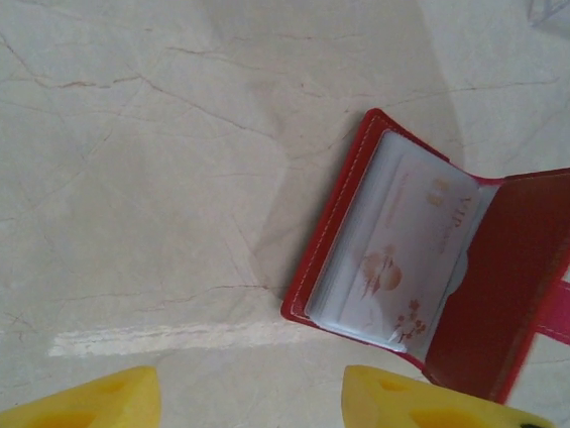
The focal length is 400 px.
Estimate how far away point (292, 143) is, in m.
0.176
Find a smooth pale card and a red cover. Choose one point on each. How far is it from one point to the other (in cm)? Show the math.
Smooth pale card: at (407, 262), depth ≈ 19.3 cm
Red cover: at (511, 296), depth ≈ 15.4 cm
Offset across the image ≈ 2.8 cm
Depth offset = 19.3 - 15.4 = 3.9 cm
Distance = √(offset across the image² + depth offset²) = √(2.8² + 3.9²) = 4.8 cm
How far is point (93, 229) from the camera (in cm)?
15.5
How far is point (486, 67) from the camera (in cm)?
20.4
